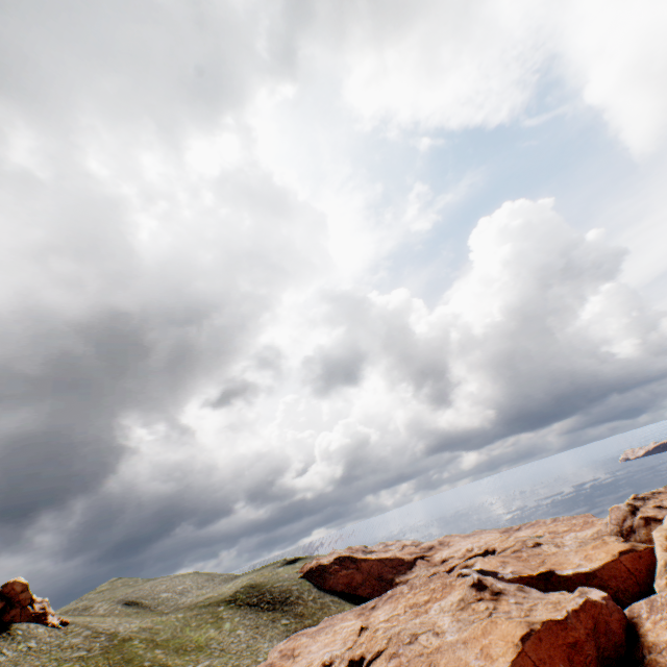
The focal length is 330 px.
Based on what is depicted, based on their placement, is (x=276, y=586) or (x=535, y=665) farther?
(x=276, y=586)

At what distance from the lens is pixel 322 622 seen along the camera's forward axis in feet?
184

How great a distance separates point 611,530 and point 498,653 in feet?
176

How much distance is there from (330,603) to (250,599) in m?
15.9

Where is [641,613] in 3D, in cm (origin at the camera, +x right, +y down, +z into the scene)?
(3676, 3341, 3981)

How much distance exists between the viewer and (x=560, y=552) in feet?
198

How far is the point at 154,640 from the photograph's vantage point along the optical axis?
54.5 meters

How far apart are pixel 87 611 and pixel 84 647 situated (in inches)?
1325

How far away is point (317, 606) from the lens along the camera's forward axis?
63.1m

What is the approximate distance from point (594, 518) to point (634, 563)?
34.2m

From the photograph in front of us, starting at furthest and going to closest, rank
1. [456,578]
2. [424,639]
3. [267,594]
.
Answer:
[267,594]
[456,578]
[424,639]

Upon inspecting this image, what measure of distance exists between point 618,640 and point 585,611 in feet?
19.1

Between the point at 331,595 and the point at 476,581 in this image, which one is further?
the point at 331,595

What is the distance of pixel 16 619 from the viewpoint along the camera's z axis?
55.7 metres

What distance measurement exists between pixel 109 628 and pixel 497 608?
63.7 m

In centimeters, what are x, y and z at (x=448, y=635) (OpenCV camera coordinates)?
(1362, 3568, 3944)

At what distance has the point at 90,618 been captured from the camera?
6381 cm

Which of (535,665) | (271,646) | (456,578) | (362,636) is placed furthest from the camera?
(456,578)

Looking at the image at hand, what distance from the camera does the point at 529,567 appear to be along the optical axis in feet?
190

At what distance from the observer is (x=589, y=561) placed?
52906 millimetres

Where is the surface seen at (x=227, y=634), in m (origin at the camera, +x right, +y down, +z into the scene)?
(-17.60, 50.04, 55.50)

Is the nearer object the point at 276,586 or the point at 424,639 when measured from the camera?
the point at 424,639

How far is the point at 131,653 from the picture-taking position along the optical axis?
5091 cm
